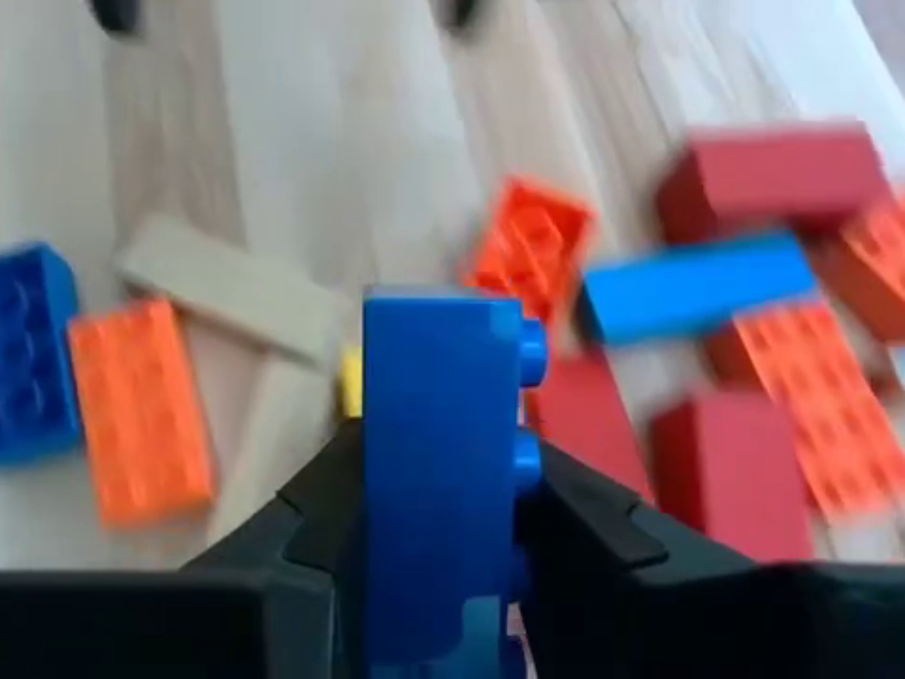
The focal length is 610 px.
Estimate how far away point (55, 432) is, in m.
0.172
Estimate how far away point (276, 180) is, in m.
0.224
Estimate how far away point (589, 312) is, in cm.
20.0
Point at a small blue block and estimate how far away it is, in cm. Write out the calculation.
Pixel: (444, 444)
Opposite edges: (364, 485), (515, 485)
Apparent size = 515 - 364 = 151 px
Actual size: about 1.9 cm
Depth = focal length * actual size / apparent size = 610 * 1.9 / 151 = 7.7 cm
